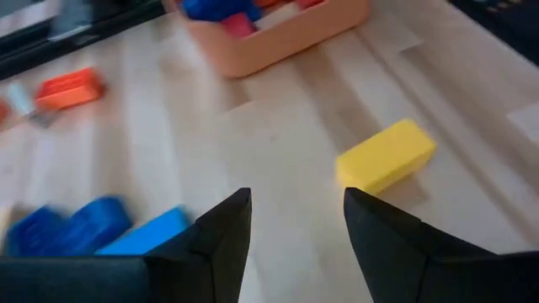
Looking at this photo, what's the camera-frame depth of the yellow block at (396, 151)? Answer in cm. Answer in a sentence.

Measured from the camera, the yellow block at (396, 151) is 18.2 cm away.

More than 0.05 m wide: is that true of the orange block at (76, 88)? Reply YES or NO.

NO

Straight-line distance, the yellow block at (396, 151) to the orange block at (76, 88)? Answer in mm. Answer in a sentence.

A string stretched from the yellow block at (396, 151) to the orange block at (76, 88) would measure 331 mm.

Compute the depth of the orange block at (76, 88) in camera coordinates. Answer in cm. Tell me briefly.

The depth of the orange block at (76, 88) is 30.0 cm.

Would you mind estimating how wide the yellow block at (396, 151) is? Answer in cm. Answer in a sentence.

A gripper closing on the yellow block at (396, 151) needs an opening of about 3.3 cm.

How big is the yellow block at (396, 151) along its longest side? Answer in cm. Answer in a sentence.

The actual length of the yellow block at (396, 151) is close to 6.6 cm.

